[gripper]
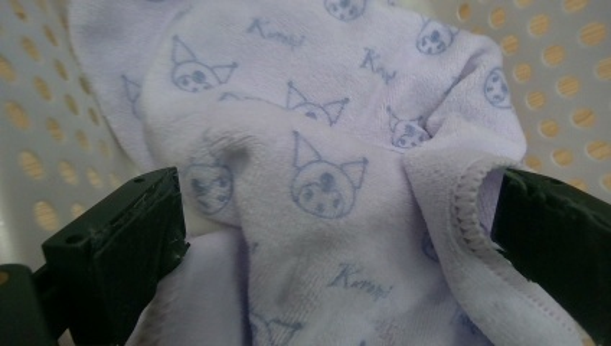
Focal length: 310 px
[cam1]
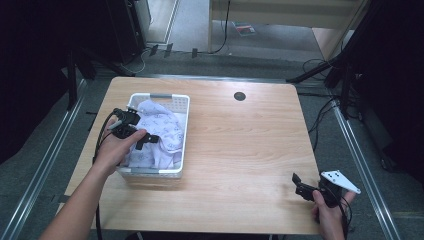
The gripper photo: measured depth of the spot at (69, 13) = 5 in
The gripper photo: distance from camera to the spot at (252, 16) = 6 in
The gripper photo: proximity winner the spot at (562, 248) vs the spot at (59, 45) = the spot at (562, 248)
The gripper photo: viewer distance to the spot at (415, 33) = 6 in
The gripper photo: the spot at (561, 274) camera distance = 3 in
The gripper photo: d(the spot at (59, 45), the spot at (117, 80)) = 1 in
